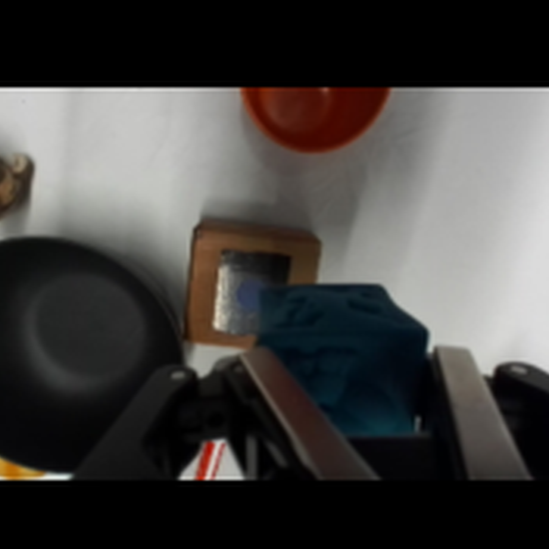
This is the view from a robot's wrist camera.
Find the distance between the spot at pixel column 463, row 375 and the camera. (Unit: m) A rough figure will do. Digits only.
0.10

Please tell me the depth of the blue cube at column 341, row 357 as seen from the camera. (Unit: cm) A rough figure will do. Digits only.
12

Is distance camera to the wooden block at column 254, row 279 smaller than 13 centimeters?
Nope.

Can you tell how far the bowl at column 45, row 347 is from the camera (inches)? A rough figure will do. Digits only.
12

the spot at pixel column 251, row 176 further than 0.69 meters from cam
Nope.

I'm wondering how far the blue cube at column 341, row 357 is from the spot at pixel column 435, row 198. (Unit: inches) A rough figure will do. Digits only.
8

